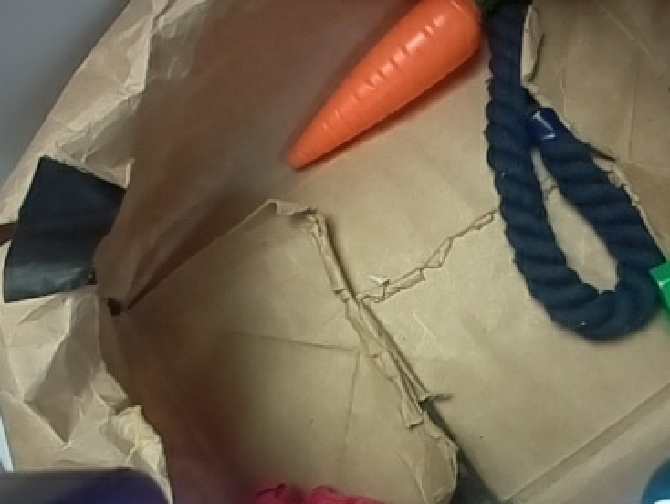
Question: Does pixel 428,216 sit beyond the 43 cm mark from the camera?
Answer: no

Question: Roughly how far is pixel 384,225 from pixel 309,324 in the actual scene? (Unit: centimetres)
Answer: 5.1 cm

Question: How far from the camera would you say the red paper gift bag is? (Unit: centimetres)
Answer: no red paper gift bag in view

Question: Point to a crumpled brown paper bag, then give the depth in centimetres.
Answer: 168,183, 25.3 cm

